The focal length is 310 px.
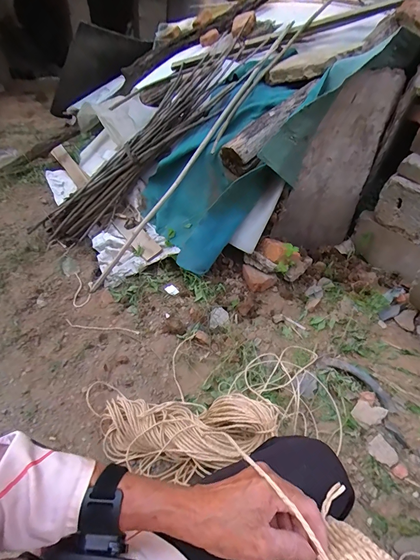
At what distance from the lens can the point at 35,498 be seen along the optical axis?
27.6 cm

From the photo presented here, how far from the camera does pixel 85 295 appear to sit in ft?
4.119

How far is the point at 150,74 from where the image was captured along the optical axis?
176.8cm

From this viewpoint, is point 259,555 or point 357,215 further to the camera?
point 357,215

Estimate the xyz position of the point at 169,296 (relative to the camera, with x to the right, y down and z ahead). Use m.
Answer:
(-0.160, 0.066, 1.234)

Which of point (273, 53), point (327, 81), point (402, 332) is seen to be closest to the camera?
point (327, 81)

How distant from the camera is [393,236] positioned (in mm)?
1319

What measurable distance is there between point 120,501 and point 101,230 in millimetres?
1353

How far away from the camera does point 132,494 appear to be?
290 millimetres

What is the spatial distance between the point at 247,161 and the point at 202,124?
41.0 cm

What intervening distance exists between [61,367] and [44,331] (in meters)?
0.184

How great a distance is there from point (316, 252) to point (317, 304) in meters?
0.294

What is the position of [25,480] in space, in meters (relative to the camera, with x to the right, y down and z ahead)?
(-0.166, 0.179, 0.282)

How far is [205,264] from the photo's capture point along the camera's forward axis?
48.71 inches

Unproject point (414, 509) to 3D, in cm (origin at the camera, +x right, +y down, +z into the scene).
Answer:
(48.4, 54.4, 74.5)

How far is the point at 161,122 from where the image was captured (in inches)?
55.06

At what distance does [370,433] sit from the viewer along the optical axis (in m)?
0.845

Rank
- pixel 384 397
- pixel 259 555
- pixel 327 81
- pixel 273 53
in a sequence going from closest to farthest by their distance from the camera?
1. pixel 259 555
2. pixel 384 397
3. pixel 327 81
4. pixel 273 53

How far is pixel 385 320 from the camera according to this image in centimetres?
117.6

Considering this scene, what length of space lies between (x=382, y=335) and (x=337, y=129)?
0.761 m

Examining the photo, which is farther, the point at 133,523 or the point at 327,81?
the point at 327,81

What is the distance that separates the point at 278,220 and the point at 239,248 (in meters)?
0.197
